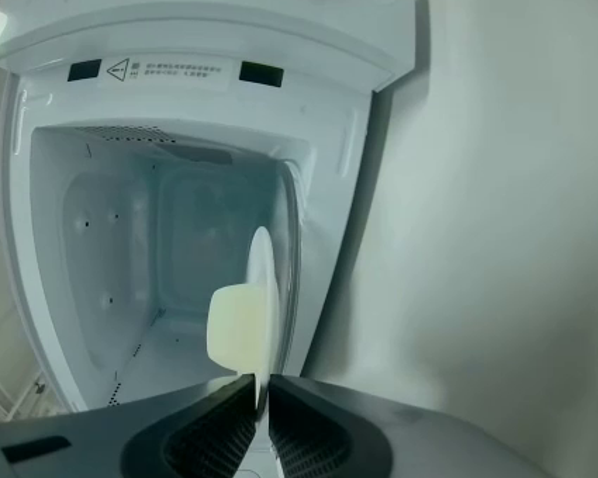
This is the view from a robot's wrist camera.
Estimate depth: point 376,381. 0.109 metres
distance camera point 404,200 0.118 metres
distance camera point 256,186 0.348 metres
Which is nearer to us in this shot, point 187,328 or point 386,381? point 386,381
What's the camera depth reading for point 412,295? 0.102 metres
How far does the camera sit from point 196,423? 0.049 metres
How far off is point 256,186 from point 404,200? 0.271 metres
